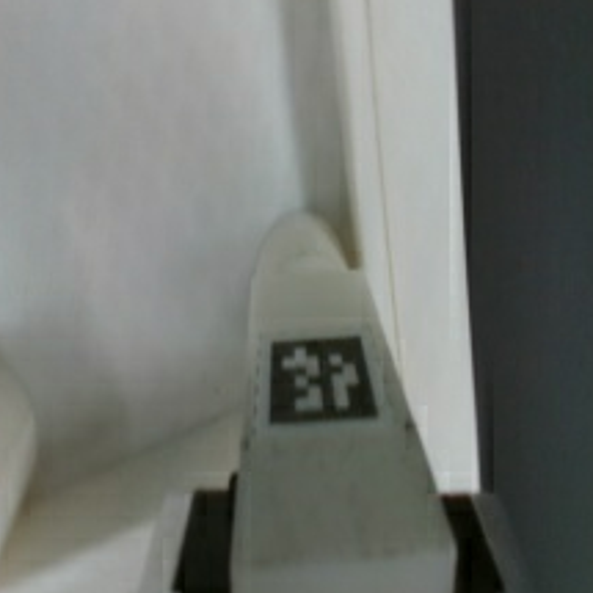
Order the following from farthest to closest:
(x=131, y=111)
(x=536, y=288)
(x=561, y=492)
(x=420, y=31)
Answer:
(x=561, y=492)
(x=536, y=288)
(x=131, y=111)
(x=420, y=31)

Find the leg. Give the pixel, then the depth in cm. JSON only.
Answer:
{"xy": [4, 450], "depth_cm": 13.9}

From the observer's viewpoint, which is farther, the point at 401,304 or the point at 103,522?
the point at 103,522

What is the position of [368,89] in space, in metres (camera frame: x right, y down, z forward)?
(0.019, -0.030, 0.113)

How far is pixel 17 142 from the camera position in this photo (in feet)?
0.454

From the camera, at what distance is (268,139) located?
14.0cm

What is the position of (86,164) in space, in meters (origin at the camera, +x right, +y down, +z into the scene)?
(-0.067, -0.024, 0.139)

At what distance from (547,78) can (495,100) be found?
0.018m

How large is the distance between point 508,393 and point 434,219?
72 mm

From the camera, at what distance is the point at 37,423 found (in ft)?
0.512

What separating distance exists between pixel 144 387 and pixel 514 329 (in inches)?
5.33

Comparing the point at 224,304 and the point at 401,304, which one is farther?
the point at 224,304

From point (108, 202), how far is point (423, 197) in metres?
0.098

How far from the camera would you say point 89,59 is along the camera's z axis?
133 mm

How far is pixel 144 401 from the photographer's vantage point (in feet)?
0.513

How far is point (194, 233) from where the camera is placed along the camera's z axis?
14.6 cm

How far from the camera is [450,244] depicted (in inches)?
4.84

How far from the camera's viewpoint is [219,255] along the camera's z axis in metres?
0.147
